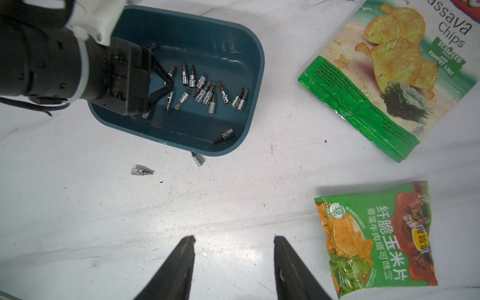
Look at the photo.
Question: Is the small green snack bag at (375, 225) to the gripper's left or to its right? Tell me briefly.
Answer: Right for the small green snack bag at (375, 225).

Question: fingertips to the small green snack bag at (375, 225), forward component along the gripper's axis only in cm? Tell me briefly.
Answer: 10.4 cm forward.

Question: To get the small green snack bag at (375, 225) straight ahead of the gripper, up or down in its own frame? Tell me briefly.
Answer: The gripper should go down.

